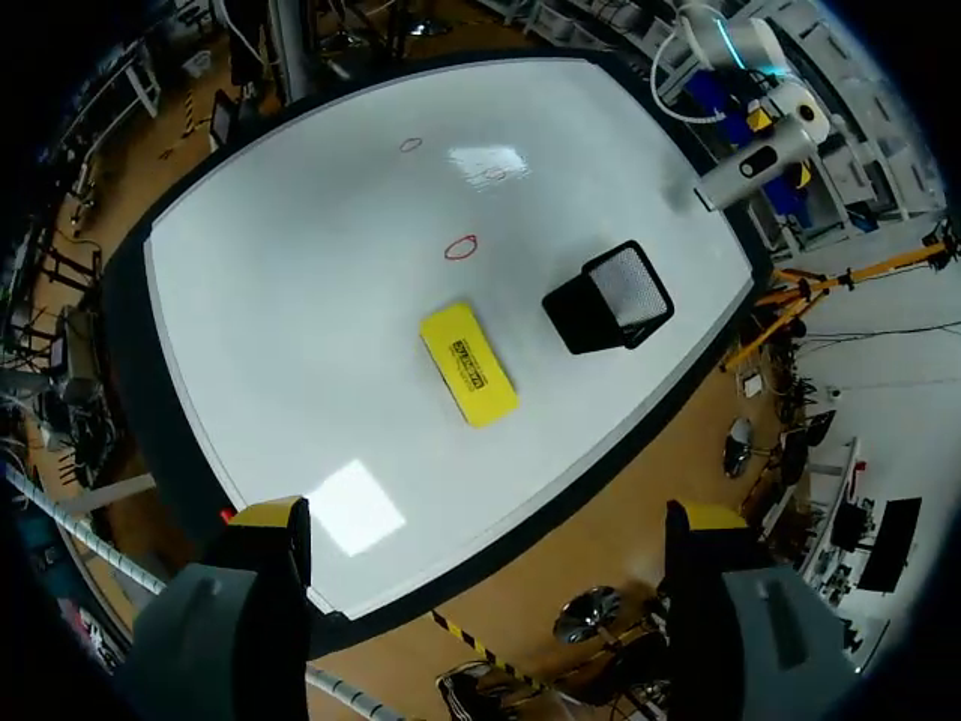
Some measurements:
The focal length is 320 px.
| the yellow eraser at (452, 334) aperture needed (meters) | 0.050 |
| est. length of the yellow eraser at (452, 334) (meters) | 0.110 |
